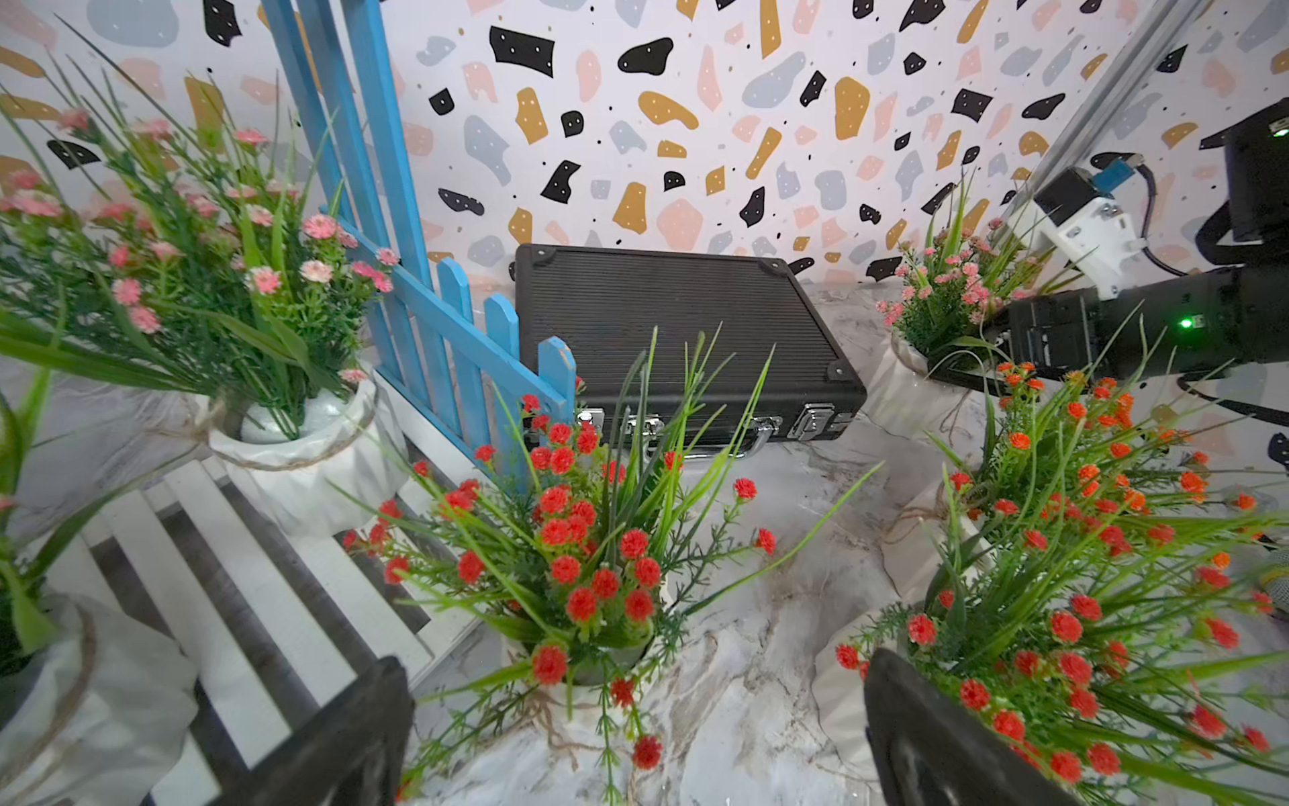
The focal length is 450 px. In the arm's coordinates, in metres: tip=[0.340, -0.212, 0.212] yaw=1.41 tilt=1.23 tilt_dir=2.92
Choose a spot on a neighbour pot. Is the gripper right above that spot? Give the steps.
Neighbour pot: pixel (346, 451)
Spot straight below the gripper: (570, 788)
Gap right in the image ≈ -0.140 m
Gap up in the image ≈ 0.127 m
Image right, in the arm's axes = (cos(yaw), sin(yaw)) = (cos(1.41), sin(1.41)) = (0.160, 0.987)
Image up, in the arm's axes = (-sin(yaw), cos(yaw)) = (-0.987, 0.160)
Move = gap right × image right + gap up × image up = -0.140 × (0.160, 0.987) + 0.127 × (-0.987, 0.160) = (-0.148, -0.118) m
Target = tip + move = (0.340, -0.212) + (-0.148, -0.118) = (0.192, -0.330) m
Distance to move = √((-0.148)² + (-0.118)²) = 0.189 m
Lined up (within 0.02 m)? 0.189 ≥ 0.02, so no
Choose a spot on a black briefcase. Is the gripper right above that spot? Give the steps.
Black briefcase: pixel (593, 297)
Spot straight below the gripper: (570, 788)
Gap right in the image ≈ -0.018 m, after correcting for the viewing angle (in raw pixels, the point is right of the landing spot)
Gap up in the image ≈ 0.315 m
Image right, in the arm's axes = (cos(yaw), sin(yaw)) = (cos(1.41), sin(1.41)) = (0.160, 0.987)
Image up, in the arm's axes = (-sin(yaw), cos(yaw)) = (-0.987, 0.160)
Move = gap right × image right + gap up × image up = -0.018 × (0.160, 0.987) + 0.315 × (-0.987, 0.160) = (-0.314, 0.033) m
Target = tip + move = (0.340, -0.212) + (-0.314, 0.033) = (0.026, -0.179) m
Distance to move = √((-0.314)² + 0.033²) = 0.316 m
Lined up (within 0.02 m)? 0.316 ≥ 0.02, so no
